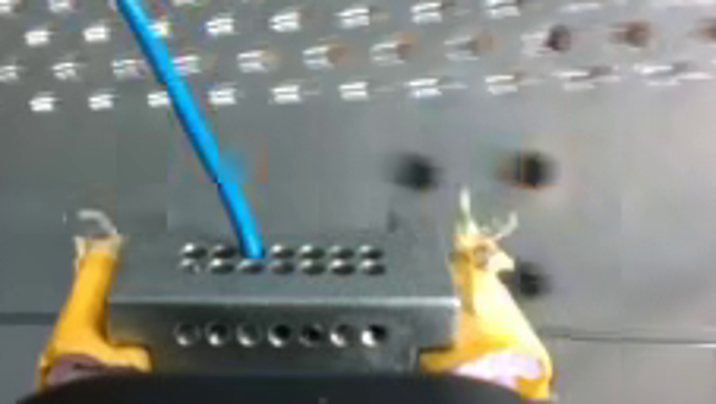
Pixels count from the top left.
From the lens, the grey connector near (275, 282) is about 0.12 meters away.
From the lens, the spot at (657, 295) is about 0.26 meters away.
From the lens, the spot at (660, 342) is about 0.26 meters away.
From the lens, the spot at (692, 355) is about 0.26 meters away.
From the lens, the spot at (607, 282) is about 0.26 meters away.
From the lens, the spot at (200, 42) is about 0.27 meters away.
